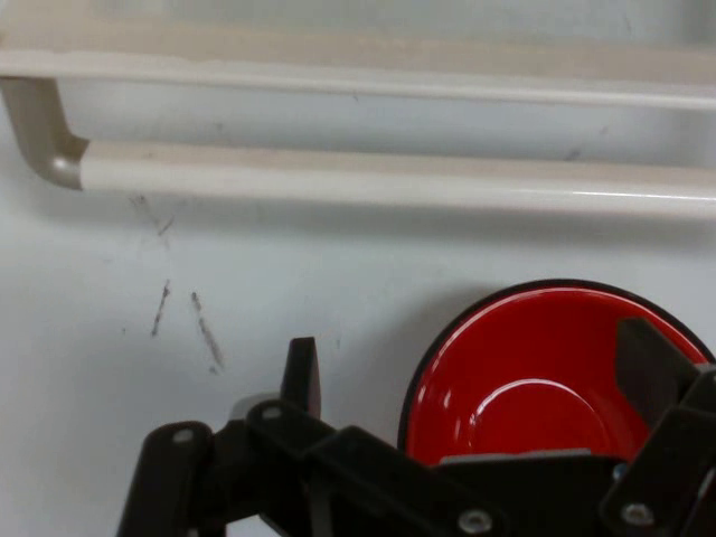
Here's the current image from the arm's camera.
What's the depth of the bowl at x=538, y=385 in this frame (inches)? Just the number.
12.8
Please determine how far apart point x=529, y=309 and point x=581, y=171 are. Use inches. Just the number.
2.6
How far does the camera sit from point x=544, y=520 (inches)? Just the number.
4.1
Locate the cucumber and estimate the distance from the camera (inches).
not visible
